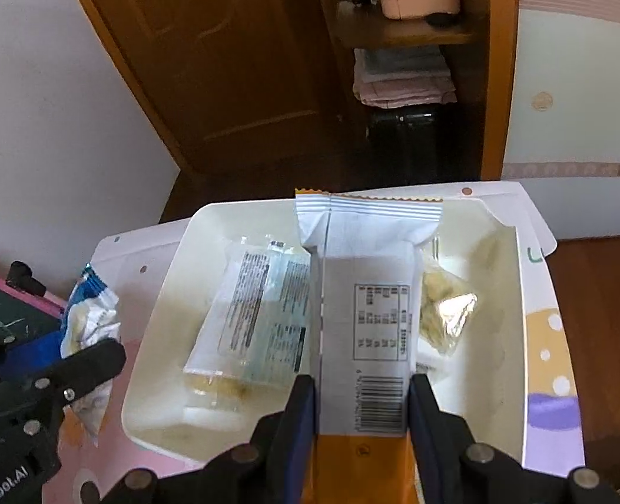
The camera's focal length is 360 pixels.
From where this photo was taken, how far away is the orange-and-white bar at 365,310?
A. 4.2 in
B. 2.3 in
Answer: A.
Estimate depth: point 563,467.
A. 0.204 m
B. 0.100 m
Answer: A.
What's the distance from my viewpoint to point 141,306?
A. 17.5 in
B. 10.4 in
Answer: A.
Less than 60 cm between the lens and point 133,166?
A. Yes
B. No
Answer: B.
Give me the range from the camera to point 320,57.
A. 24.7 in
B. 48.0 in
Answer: B.
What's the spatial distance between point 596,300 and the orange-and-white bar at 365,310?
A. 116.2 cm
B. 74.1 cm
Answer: A.
